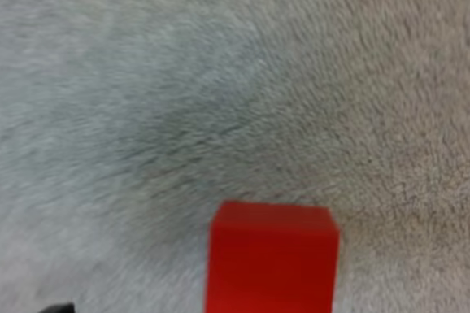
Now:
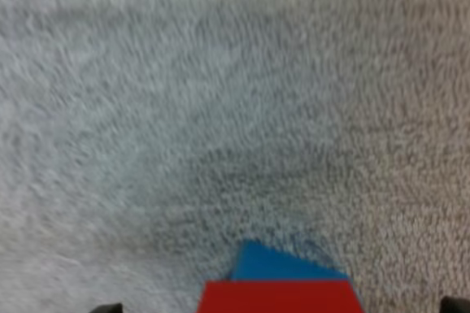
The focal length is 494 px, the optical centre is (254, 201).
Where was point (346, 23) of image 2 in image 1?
[162, 261]
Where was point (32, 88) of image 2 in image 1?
out of view
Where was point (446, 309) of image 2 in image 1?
on the gripper
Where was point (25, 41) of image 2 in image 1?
out of view
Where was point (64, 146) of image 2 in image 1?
out of view
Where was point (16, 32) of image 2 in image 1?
out of view
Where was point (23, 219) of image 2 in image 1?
out of view
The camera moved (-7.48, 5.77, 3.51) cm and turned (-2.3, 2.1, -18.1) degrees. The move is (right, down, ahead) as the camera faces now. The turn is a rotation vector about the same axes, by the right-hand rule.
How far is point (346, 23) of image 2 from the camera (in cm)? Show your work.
Same point in image 1: (162, 261)
Lens distortion: small
Corrected for the turn = (162, 261) rotated by (2.3, -2.1, 18.1) degrees = (133, 207)
Disparity in x = 133 − 346 = -213 px
Pixels from centre = 133 − 254 = -121 px
Depth = (focal length × move right − pixels from centre × move ahead) / disparity = (494 × (-7.48) − (-121) × 3.51) / (-213) = (-3695.12 − (-424.71)) / (-213) = -3270.41 / (-213) = 15.4 cm
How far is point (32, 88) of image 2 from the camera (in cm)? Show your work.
Same point in image 1: out of view, so can't triangulate
Depth by eye ≈ 16.2 cm
